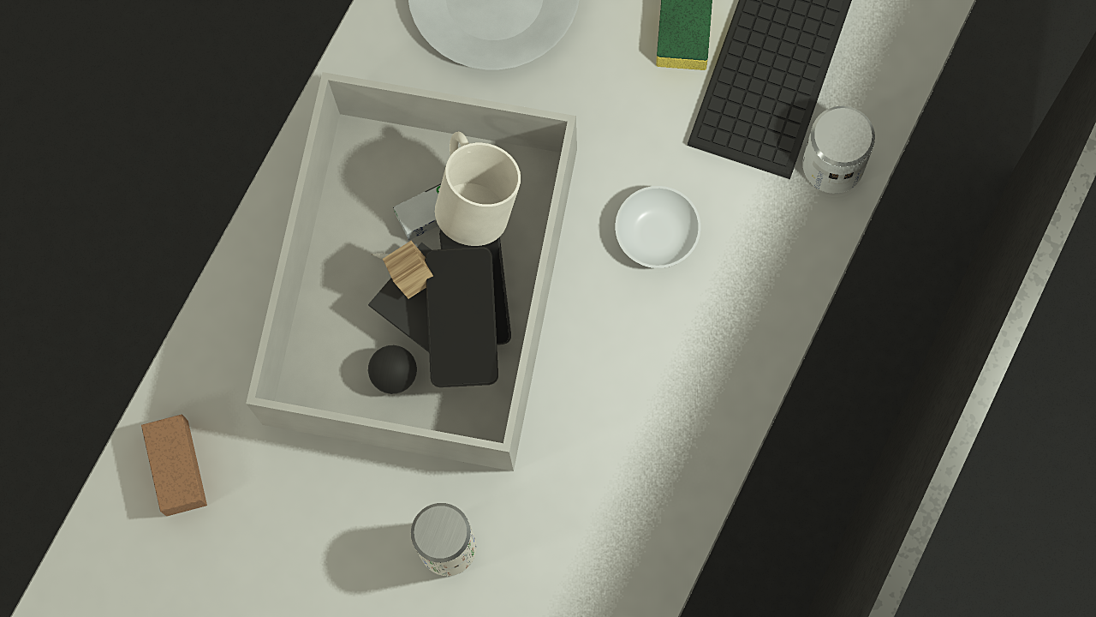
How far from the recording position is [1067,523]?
328.4 cm

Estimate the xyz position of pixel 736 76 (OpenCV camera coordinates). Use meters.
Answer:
(0.228, -0.280, 2.576)

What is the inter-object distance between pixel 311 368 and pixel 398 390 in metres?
0.118

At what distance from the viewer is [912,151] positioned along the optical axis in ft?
11.289

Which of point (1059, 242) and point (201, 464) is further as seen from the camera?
point (201, 464)

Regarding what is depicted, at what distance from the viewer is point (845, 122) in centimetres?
246.0

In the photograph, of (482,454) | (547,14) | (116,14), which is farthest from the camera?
(116,14)

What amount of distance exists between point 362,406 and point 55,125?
122.3 centimetres

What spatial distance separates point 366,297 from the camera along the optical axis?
8.307ft

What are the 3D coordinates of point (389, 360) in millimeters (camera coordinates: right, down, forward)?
(-183, 60, 2454)

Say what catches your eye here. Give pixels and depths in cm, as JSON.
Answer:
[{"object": "bowl", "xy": [658, 226], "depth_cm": 254.4}, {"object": "phone", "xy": [461, 317], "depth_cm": 244.0}]

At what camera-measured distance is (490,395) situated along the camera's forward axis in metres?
2.499

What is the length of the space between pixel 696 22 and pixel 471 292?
43.9cm

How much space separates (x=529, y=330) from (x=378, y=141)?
0.345 meters

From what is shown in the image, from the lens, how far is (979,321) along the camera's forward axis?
2.345 meters

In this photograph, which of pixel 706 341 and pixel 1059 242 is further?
pixel 706 341

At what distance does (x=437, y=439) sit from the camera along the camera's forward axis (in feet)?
7.777

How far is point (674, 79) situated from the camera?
2595 mm
